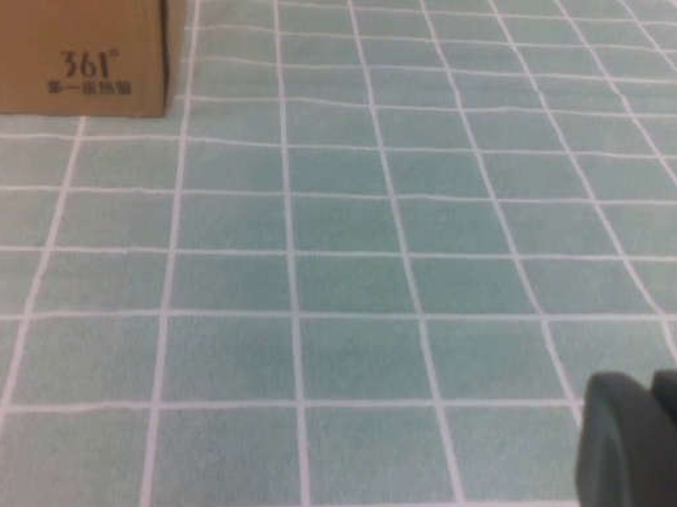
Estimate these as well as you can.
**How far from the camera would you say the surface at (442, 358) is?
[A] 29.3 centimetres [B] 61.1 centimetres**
[A] 29.3 centimetres

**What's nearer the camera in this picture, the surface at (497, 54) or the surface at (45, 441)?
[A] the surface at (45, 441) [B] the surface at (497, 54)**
[A] the surface at (45, 441)

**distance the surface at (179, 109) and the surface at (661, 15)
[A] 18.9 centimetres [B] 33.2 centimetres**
[B] 33.2 centimetres

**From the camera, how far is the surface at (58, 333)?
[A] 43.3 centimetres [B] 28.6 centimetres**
[B] 28.6 centimetres

